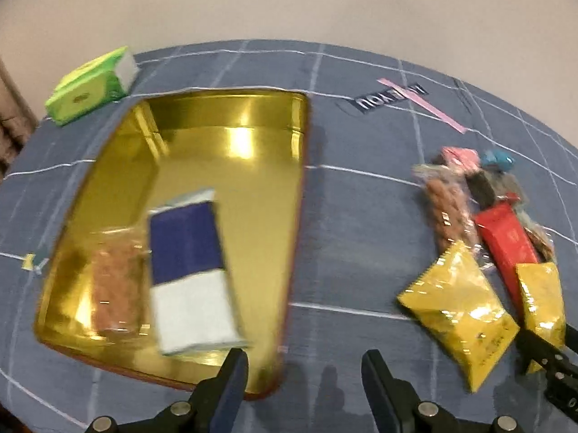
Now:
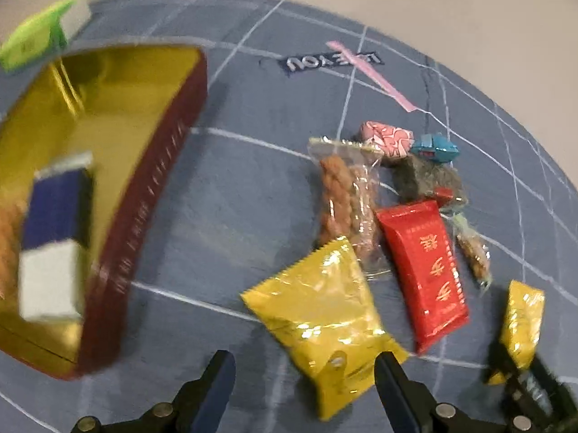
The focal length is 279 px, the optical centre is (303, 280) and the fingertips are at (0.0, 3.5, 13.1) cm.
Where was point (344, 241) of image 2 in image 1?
[461, 244]
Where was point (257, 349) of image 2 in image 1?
[413, 342]
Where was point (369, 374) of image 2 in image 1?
[497, 346]
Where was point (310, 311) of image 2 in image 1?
[452, 301]
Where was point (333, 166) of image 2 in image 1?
[437, 186]
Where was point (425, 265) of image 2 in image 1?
[515, 255]
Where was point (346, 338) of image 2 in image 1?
[483, 318]
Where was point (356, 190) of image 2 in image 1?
[457, 203]
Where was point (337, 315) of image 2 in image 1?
[472, 301]
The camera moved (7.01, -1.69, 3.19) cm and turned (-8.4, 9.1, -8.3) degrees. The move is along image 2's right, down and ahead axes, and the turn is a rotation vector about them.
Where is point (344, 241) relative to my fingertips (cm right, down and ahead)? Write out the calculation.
In image 1: (461, 244)
Lens distortion: too large to triangulate
Estimated depth: about 17.0 cm
Right of the camera = (x - centre x) * depth / focal length = (344 - 303) * 17.0 / 279 = 2.5 cm
Down from the camera = (y - centre y) * depth / focal length = (241 - 280) * 17.0 / 279 = -2.4 cm
From the fingertips = (right, down, depth) - fingertips = (2.5, -2.4, 17.0) - (0.0, 3.5, 13.1) = (2.5, -5.9, 3.9) cm
Between the fingers? no
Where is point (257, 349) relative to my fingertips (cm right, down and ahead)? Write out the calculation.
In image 1: (413, 342)
Lens distortion: too large to triangulate
Estimated depth: about 16.5 cm
Right of the camera = (x - centre x) * depth / focal length = (257 - 303) * 16.5 / 279 = -2.7 cm
Down from the camera = (y - centre y) * depth / focal length = (349 - 280) * 16.5 / 279 = 4.1 cm
From the fingertips = (right, down, depth) - fingertips = (-2.7, 4.1, 16.5) - (0.0, 3.5, 13.1) = (-2.7, 0.6, 3.4) cm
Between the fingers? no
